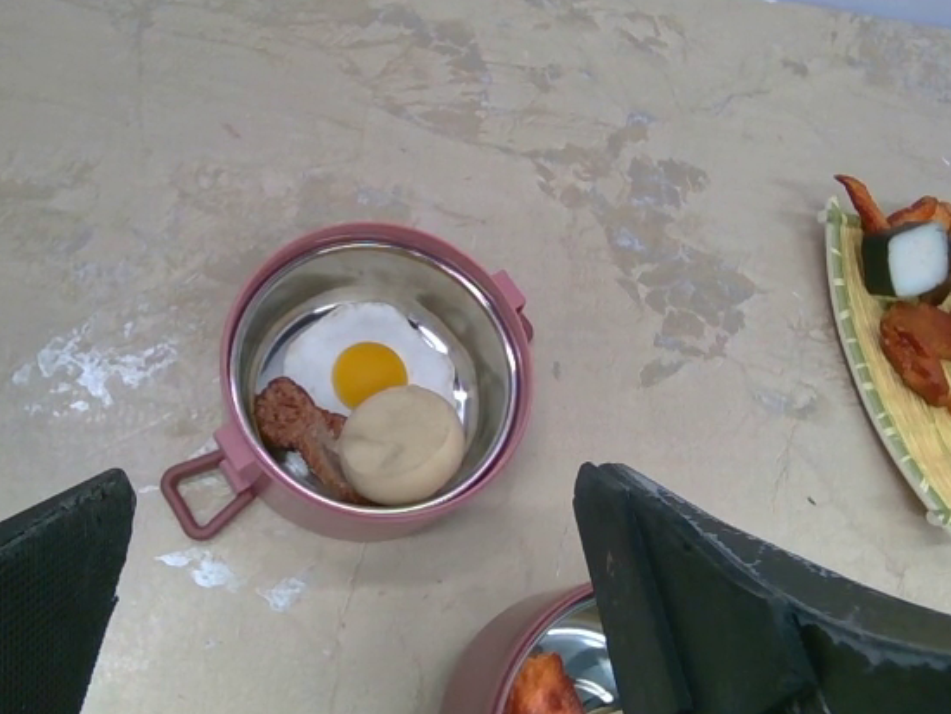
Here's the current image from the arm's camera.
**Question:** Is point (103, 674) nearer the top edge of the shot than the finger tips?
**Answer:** No.

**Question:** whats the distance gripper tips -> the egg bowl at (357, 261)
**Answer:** About 0.240 metres straight-line.

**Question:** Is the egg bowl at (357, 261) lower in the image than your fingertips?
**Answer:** No.

